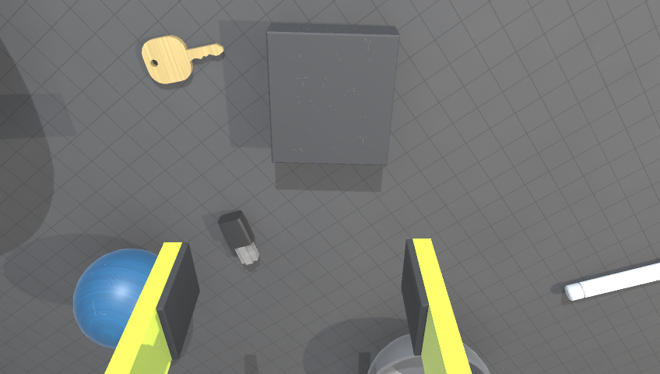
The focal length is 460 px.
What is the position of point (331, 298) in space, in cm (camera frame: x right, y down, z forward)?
(0.1, 8.3, 34.0)

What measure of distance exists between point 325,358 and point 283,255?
11.0cm

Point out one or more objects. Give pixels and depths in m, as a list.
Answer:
- plug (239, 236): 0.297 m
- bowl (413, 365): 0.371 m
- ball (110, 294): 0.268 m
- pen (613, 282): 0.317 m
- key (173, 58): 0.247 m

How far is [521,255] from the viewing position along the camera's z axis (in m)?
0.318

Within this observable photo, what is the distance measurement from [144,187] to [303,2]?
6.03 inches

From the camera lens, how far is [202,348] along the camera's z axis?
1.212 feet

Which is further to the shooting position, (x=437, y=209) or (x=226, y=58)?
(x=437, y=209)

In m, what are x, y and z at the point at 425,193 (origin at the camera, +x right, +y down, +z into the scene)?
(0.061, 0.004, 0.293)

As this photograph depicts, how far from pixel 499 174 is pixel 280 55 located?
0.505ft

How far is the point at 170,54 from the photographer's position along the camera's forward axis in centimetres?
24.6

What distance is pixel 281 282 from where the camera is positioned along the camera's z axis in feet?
1.091

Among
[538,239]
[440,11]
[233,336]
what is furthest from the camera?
[233,336]

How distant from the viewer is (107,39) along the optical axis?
24.6 cm

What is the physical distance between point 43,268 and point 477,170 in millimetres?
309

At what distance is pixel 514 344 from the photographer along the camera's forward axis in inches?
14.30

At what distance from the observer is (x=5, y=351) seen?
373mm

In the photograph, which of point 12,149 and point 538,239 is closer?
point 12,149

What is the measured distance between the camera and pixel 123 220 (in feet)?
1.004
